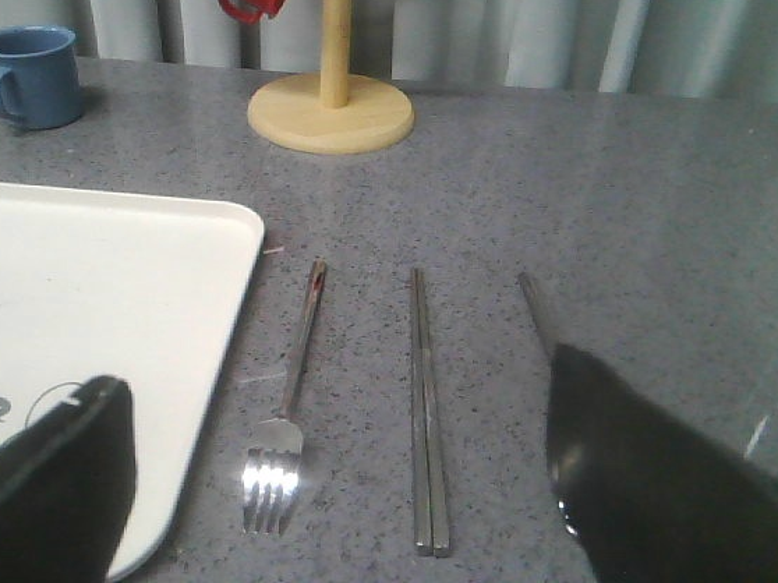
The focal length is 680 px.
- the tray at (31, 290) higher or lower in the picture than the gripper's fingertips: Higher.
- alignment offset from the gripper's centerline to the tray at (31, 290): 18.1 centimeters to the left, then 10.3 centimeters down.
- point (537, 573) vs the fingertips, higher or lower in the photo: Lower.
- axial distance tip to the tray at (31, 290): 26.7 centimeters.
